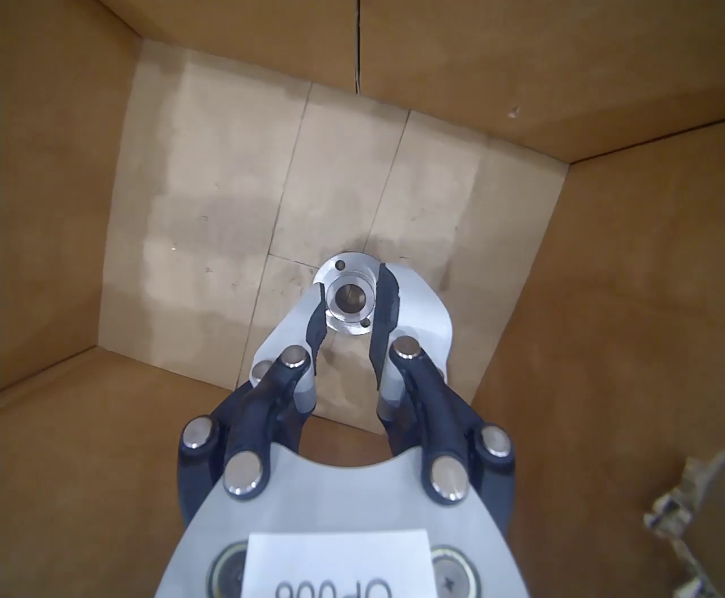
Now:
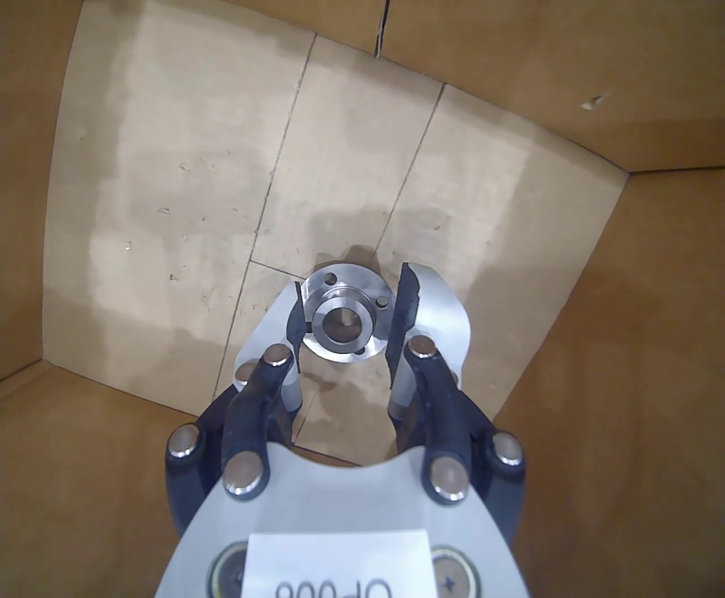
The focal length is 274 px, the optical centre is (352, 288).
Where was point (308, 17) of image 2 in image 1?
[306, 71]
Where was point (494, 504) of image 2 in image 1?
on the gripper
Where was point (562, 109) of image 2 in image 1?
[497, 120]
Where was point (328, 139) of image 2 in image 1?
[325, 156]
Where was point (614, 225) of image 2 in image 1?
[560, 207]
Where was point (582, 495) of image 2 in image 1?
[546, 423]
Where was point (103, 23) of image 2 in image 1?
[153, 79]
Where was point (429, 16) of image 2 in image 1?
[387, 66]
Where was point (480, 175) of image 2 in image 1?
[444, 176]
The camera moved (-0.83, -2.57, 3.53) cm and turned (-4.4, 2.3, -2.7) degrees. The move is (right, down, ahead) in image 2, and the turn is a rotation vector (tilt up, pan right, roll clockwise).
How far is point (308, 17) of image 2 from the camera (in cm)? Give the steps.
Match in image 1: (306, 71)
Lens distortion: too large to triangulate
Depth by eye ≈ 10.6 cm
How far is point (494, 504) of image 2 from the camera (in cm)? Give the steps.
Match in image 1: it moves with the camera, so can't triangulate
Depth by eye ≈ 5.9 cm
